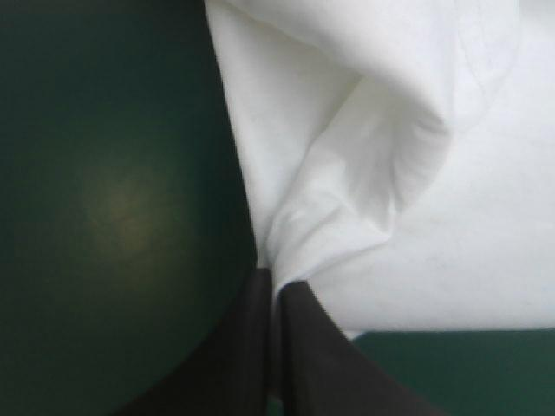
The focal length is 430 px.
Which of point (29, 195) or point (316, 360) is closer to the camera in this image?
point (316, 360)

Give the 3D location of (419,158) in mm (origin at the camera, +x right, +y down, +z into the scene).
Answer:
(43, -9, 129)

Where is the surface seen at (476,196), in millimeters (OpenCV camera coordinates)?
(65, 3, 139)

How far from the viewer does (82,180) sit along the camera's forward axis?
16.2 centimetres

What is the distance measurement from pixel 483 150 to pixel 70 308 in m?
0.160

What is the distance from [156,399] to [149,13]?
0.433ft

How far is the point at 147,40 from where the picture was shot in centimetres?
15.6

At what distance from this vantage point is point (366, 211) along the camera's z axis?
0.132 metres

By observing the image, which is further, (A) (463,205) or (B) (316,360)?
(A) (463,205)

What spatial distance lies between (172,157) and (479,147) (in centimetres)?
10.7

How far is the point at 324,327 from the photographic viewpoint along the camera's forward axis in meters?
0.086

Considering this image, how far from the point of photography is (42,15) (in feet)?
0.506

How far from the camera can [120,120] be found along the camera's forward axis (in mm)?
161

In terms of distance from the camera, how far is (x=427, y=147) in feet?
0.420

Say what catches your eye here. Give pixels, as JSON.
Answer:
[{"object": "cloth", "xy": [347, 199]}]

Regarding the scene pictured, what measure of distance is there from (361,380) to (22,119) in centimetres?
15.1

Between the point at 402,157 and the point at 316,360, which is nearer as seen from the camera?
the point at 316,360

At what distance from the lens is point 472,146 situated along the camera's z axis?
0.140m
